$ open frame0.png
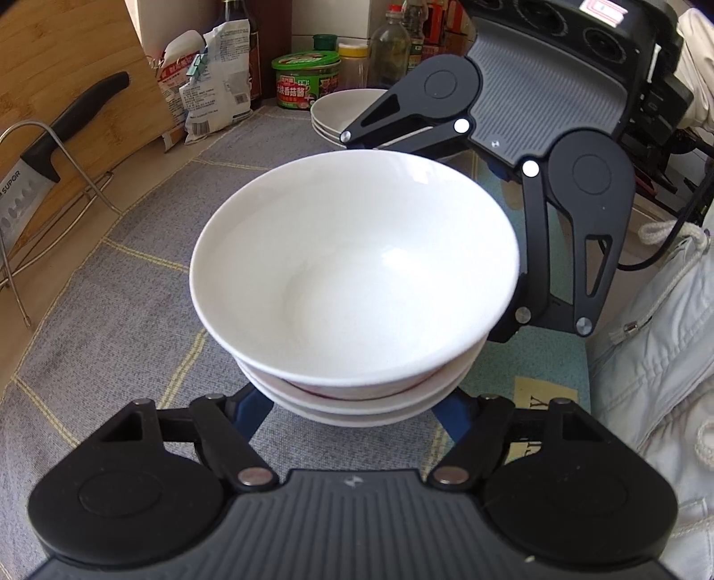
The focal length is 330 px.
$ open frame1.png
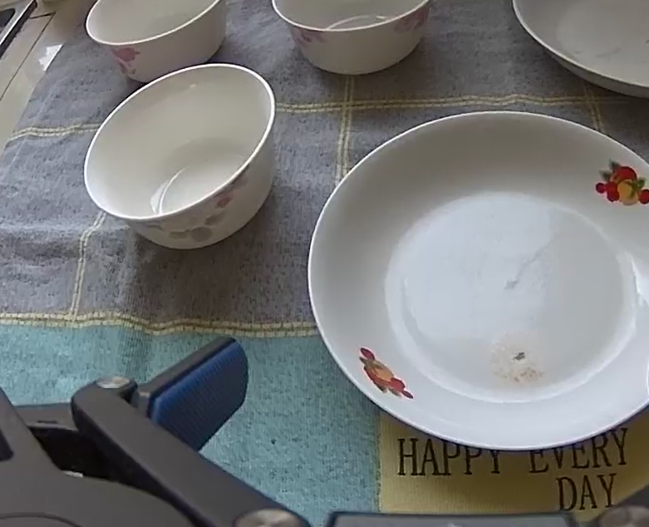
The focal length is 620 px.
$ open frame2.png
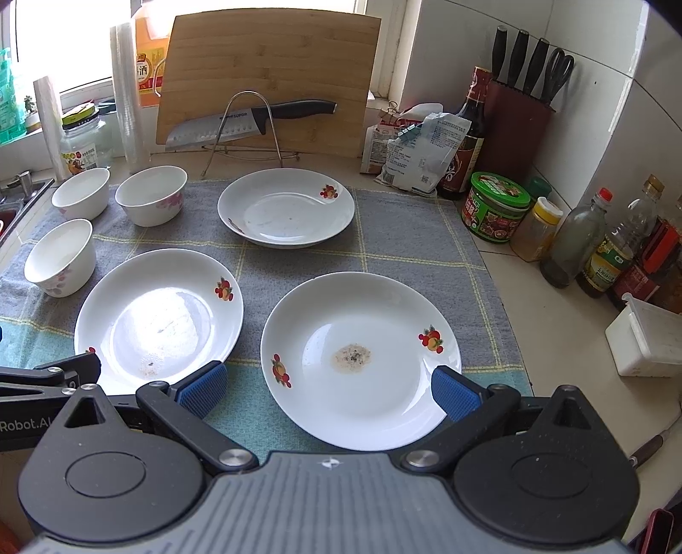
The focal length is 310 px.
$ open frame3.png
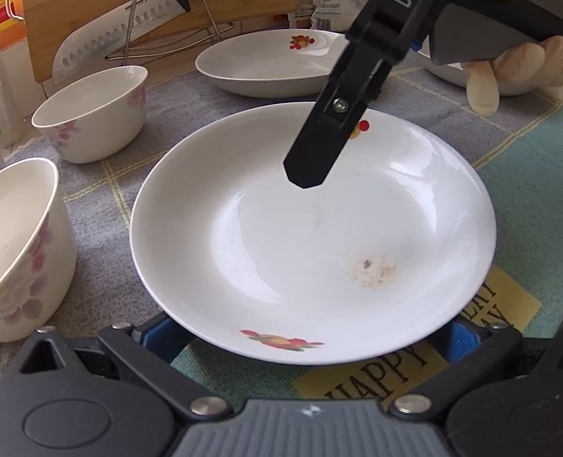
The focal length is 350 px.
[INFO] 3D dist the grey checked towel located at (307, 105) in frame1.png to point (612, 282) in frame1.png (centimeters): 22
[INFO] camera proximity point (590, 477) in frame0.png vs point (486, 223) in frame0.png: point (590, 477) in frame0.png
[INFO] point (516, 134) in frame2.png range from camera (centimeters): 42
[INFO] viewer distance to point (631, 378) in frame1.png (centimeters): 23
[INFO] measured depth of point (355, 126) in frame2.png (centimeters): 44
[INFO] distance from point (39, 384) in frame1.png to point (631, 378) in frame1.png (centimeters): 29
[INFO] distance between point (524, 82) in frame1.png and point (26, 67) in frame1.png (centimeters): 42
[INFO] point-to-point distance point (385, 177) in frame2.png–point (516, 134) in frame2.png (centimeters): 25
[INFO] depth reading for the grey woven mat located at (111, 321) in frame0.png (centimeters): 20
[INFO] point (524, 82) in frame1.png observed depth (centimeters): 37
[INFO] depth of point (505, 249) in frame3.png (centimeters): 17
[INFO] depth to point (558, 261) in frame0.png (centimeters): 26
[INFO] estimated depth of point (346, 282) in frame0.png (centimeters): 14
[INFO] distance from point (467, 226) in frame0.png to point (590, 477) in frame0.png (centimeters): 10
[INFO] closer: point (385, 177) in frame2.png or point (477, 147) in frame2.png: point (477, 147) in frame2.png
